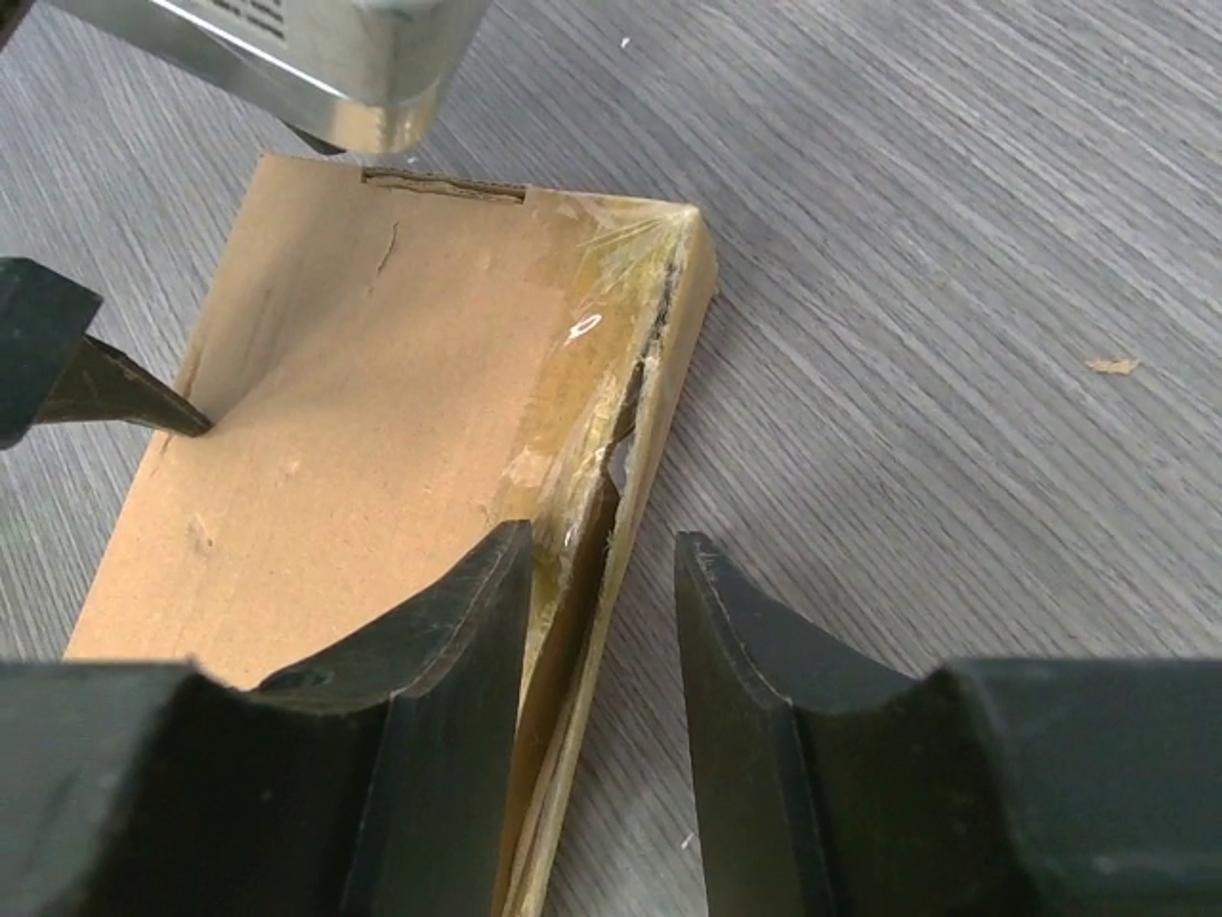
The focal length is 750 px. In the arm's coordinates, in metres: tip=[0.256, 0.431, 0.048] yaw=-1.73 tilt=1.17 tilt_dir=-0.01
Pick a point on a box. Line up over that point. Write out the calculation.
Box: at (430, 358)
Where the gripper would land: (615, 554)
Gap right in the picture ≈ -0.042 m
Gap up in the picture ≈ 0.046 m
Picture right, in the arm's axes = (cos(yaw), sin(yaw)) = (cos(-1.73), sin(-1.73)) = (-0.159, -0.987)
Picture up, in the arm's axes = (-sin(yaw), cos(yaw)) = (0.987, -0.159)
Move = gap right × picture right + gap up × picture up = -0.042 × (-0.159, -0.987) + 0.046 × (0.987, -0.159) = (0.052, 0.034) m
Goal = tip + move = (0.256, 0.431) + (0.052, 0.034) = (0.308, 0.465) m
Distance to move = √(0.052² + 0.034²) = 0.062 m
Lined up already (within 0.02 m)? 0.062 ≥ 0.02, so no
